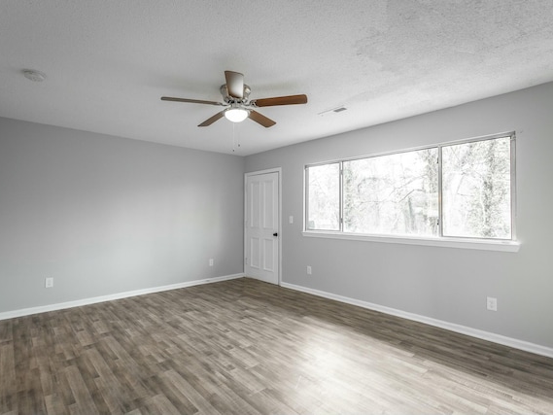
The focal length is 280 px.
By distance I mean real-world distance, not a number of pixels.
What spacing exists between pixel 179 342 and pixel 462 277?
3077mm

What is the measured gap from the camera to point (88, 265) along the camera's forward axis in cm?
405

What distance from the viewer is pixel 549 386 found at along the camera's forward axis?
2.21m

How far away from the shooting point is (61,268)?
3832 mm

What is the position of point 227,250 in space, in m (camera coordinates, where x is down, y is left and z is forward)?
(0.87, 1.00, 5.71)

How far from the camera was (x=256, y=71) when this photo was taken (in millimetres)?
2377

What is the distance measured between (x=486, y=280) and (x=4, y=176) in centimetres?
576

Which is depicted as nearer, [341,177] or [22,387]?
[22,387]

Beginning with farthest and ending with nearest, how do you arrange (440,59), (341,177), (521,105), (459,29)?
(341,177), (521,105), (440,59), (459,29)

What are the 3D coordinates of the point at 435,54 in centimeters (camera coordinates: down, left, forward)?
(-117, -121, 221)

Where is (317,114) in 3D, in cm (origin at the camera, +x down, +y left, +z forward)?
(-113, -49, 343)

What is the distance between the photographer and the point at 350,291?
4.16m

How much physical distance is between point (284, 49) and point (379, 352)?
2.74 metres

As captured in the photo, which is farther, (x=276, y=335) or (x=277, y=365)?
(x=276, y=335)

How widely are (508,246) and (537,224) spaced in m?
0.30

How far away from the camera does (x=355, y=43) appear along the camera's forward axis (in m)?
2.04

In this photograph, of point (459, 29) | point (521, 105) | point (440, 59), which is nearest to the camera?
point (459, 29)

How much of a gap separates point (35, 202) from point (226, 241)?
3114mm

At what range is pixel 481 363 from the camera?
2507mm

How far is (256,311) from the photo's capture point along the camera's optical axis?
3.77m

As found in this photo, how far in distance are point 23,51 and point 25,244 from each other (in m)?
2.67

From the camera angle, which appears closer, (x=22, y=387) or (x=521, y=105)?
(x=22, y=387)

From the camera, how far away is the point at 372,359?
8.38ft
